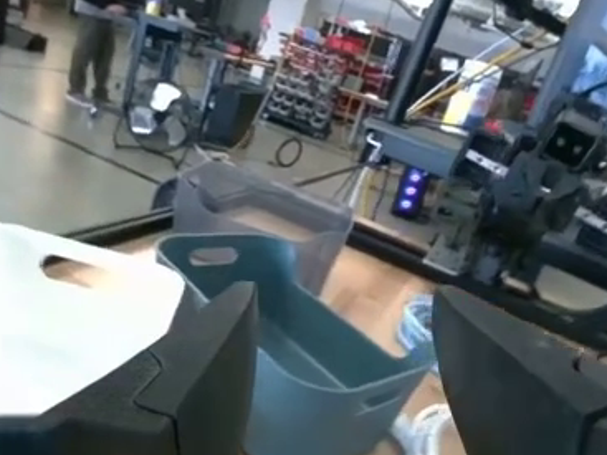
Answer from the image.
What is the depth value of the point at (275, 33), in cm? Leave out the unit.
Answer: 446.1
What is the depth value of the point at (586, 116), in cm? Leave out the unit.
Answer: 53.1
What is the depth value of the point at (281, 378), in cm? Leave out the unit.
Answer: 29.4
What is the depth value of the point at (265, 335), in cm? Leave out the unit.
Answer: 46.9
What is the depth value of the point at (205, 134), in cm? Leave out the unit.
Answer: 392.3
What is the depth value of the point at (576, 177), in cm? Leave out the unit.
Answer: 52.4
